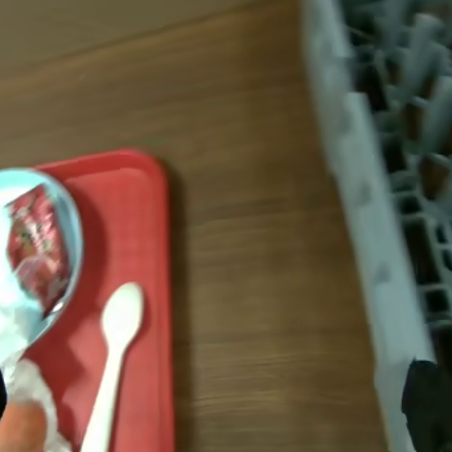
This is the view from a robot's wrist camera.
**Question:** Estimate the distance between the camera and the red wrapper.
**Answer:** about 37.6 cm

